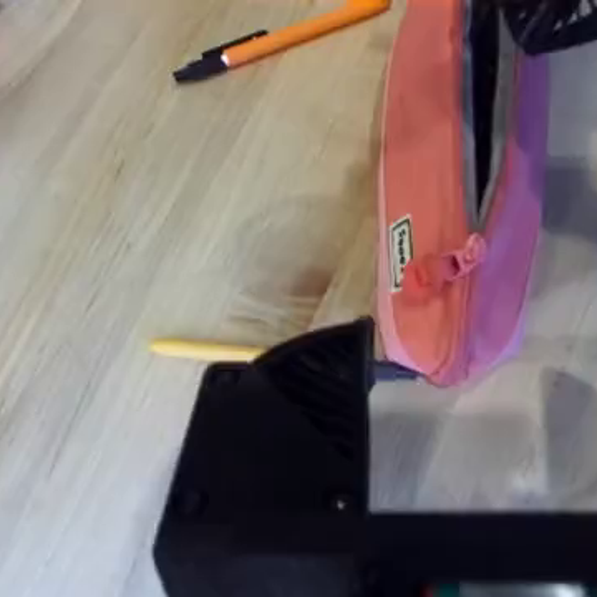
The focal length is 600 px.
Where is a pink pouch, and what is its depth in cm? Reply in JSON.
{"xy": [450, 199], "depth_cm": 26.1}
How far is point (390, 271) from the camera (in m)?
0.30
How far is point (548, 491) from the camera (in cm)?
31.7
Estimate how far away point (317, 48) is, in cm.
38.6
